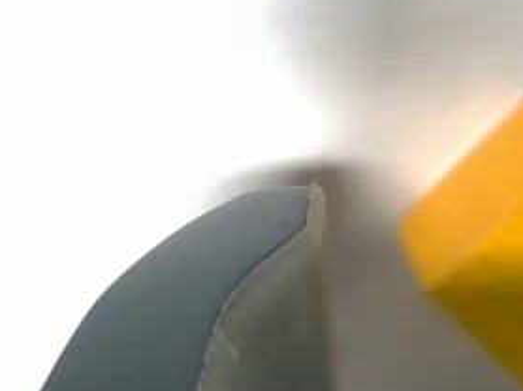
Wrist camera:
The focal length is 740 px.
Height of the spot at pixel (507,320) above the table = 39mm
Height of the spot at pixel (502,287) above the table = 39mm
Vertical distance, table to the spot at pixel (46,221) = 0mm
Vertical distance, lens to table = 155mm
